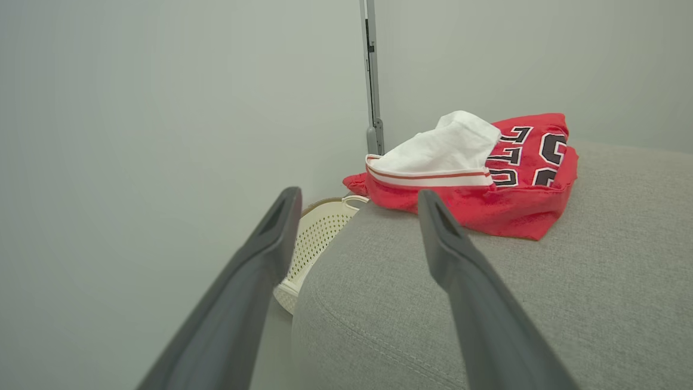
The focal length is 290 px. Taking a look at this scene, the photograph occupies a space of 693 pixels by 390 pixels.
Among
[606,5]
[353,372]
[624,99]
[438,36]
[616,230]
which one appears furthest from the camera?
[438,36]

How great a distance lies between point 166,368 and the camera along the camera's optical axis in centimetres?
5.3

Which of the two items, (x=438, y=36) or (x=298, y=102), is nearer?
(x=298, y=102)

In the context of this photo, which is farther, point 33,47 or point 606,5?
point 606,5

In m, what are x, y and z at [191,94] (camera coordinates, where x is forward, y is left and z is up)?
(0.483, 0.261, 0.170)

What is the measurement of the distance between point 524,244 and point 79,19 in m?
0.591

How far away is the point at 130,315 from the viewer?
47.7cm

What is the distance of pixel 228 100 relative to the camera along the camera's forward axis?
1.776 feet

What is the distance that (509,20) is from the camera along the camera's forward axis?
72.9 centimetres

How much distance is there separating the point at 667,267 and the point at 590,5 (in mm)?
695

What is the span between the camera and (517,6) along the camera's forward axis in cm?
70.5

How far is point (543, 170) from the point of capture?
315mm

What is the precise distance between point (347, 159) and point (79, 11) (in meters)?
0.678

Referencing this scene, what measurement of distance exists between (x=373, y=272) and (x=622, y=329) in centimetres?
20.8

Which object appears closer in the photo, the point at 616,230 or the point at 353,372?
the point at 353,372

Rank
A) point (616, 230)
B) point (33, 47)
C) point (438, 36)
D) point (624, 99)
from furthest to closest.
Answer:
point (438, 36) → point (624, 99) → point (33, 47) → point (616, 230)

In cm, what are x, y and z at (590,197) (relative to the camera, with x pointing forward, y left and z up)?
(33.7, -29.2, -0.3)

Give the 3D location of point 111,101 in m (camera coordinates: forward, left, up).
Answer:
(0.395, 0.329, 0.131)

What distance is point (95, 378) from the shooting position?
44.9 centimetres

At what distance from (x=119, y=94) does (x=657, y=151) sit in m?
0.798

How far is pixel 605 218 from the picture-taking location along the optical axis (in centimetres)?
30.4

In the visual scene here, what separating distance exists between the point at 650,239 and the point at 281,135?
0.621m

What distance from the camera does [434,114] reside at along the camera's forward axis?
96.7cm
